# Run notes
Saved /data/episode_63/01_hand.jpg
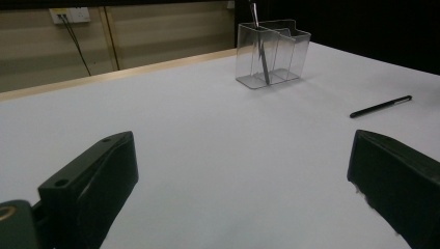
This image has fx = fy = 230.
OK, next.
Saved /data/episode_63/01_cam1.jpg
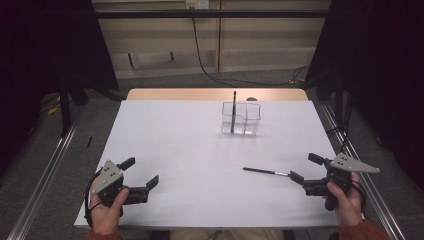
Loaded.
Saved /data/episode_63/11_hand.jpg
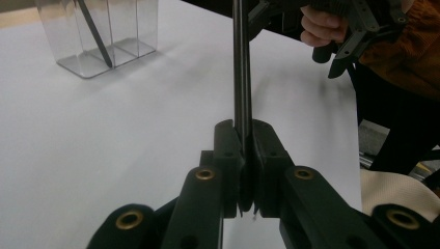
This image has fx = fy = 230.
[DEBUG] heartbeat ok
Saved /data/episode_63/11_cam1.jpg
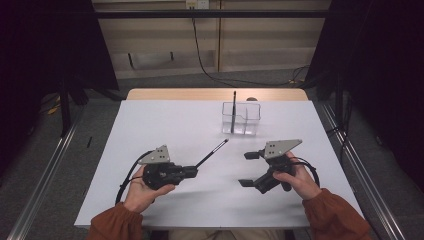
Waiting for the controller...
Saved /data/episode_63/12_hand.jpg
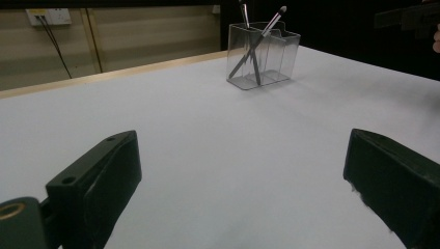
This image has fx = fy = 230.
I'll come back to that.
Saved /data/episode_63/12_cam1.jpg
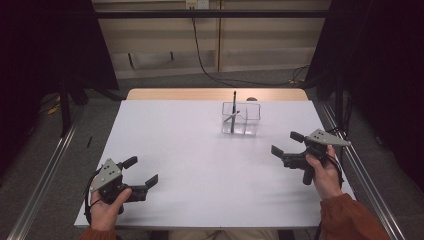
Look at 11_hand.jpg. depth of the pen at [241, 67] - 108 millimetres
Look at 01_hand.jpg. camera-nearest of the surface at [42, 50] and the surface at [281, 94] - the surface at [281, 94]
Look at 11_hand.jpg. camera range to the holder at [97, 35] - 250 millimetres
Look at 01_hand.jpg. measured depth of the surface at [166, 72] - 455 millimetres
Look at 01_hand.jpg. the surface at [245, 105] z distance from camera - 356 millimetres
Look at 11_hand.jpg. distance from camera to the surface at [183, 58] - 349 millimetres
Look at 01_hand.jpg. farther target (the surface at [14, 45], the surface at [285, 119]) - the surface at [14, 45]
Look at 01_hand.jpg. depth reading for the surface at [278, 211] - 201 millimetres
